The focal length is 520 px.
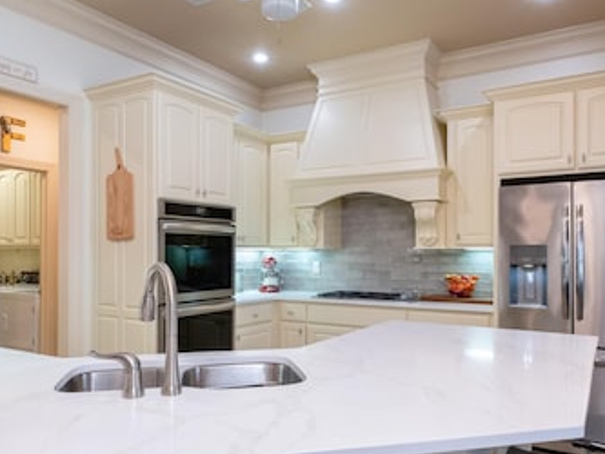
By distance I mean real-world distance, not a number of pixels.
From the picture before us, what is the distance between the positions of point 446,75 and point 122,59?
2553 mm

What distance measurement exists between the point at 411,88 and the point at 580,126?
1325mm

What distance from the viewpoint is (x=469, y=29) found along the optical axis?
3.85m

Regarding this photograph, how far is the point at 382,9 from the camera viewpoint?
3548 millimetres

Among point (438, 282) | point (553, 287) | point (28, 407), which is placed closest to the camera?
point (28, 407)

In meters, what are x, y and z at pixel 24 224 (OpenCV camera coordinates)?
(-2.93, -0.01, 5.58)

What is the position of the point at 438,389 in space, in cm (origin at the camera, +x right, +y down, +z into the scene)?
(35, 42, 131)

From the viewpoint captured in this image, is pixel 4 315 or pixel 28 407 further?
pixel 4 315

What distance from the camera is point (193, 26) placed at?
3877 millimetres

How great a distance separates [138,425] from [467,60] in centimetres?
402

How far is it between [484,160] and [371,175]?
87 centimetres

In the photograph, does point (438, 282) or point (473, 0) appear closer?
point (473, 0)

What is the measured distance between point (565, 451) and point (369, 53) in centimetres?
321

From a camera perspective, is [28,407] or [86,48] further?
[86,48]

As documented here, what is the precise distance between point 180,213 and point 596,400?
9.43 ft

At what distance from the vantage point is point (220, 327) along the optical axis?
3835 millimetres

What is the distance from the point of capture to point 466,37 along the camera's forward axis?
157 inches

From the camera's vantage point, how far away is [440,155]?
405cm

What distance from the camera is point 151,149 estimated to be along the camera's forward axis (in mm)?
3439

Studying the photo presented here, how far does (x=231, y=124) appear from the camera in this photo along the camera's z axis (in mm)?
4134

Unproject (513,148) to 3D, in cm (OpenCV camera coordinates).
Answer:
(143, -53, 352)

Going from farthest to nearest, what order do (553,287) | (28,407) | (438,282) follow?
(438,282) > (553,287) > (28,407)

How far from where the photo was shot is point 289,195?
4937 mm
